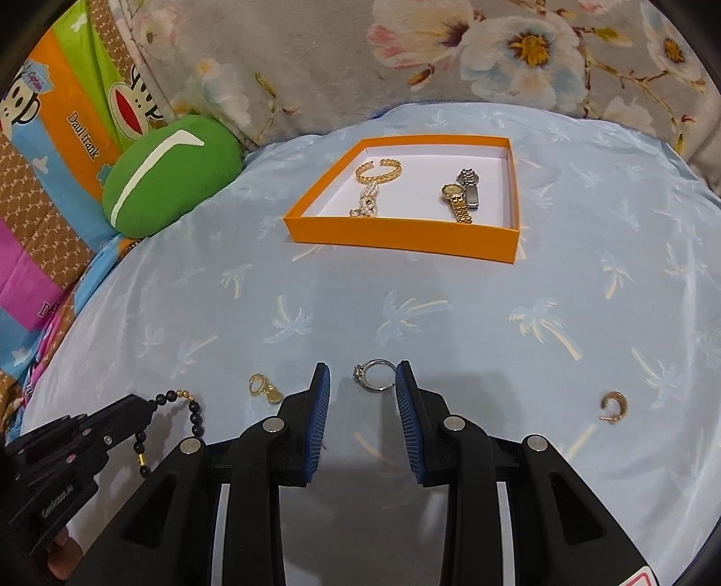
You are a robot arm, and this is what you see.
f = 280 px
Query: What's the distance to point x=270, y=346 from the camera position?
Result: From where the picture was taken, point x=270, y=346 is about 18.7 cm away.
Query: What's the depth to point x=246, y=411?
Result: The range from the camera to point x=246, y=411 is 15.4 cm.
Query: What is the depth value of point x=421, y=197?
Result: The camera is separated from point x=421, y=197 by 27.3 cm.
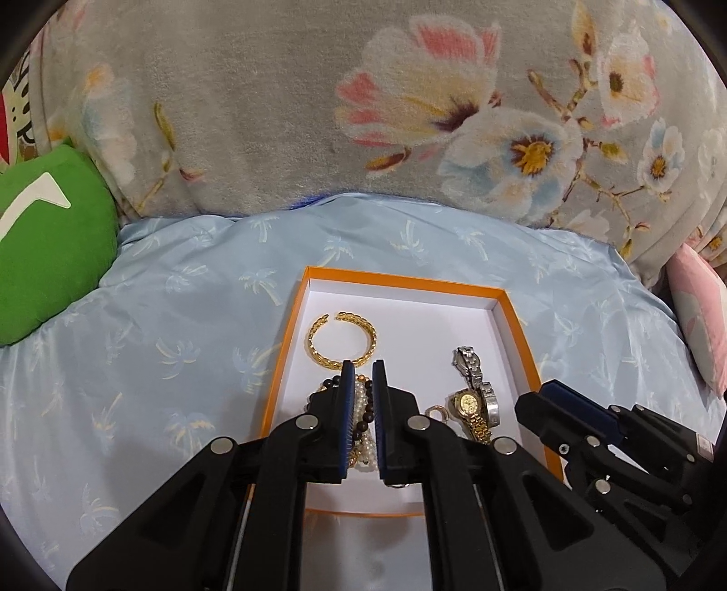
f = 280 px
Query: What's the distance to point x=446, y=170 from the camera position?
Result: From where the picture was taken, point x=446, y=170 is about 32.8 cm away.
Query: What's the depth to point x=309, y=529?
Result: The range from the camera to point x=309, y=529 is 12.4 cm.
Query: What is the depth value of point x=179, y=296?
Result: The camera is separated from point x=179, y=296 by 23.7 cm.
